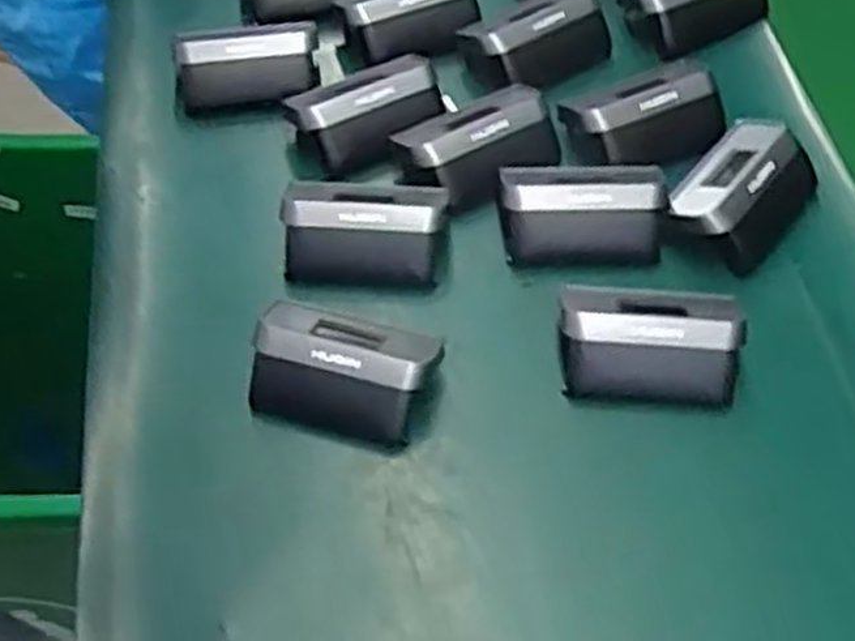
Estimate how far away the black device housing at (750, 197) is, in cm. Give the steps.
Endpoints: (782, 123), (684, 234)
Actual size ≈ 6.7 cm
Size in the image = √((782 - 684)² + (234 - 123)²) = 148 px
Focal length ≈ 1030 px
Distance from the camera = focal length × actual size / size in the image = 1030 × 6.7 / 148 = 46.6 cm
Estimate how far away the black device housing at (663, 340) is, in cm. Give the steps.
Endpoints: (558, 332), (744, 343)
Actual size ≈ 7.7 cm
Size in the image = √((744 - 558)² + (343 - 332)²) = 186 px
Distance from the camera = focal length × actual size / size in the image = 1030 × 7.7 / 186 = 42.6 cm
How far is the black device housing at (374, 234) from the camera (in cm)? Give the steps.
Endpoints: (282, 223), (447, 229)
Actual size ≈ 7.4 cm
Size in the image = √((447 - 282)² + (229 - 223)²) = 165 px
Distance from the camera = focal length × actual size / size in the image = 1030 × 7.4 / 165 = 46.2 cm
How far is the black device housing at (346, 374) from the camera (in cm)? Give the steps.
Endpoints: (252, 340), (427, 384)
Actual size ≈ 7.3 cm
Size in the image = √((427 - 252)² + (384 - 340)²) = 180 px
Distance from the camera = focal length × actual size / size in the image = 1030 × 7.3 / 180 = 41.8 cm
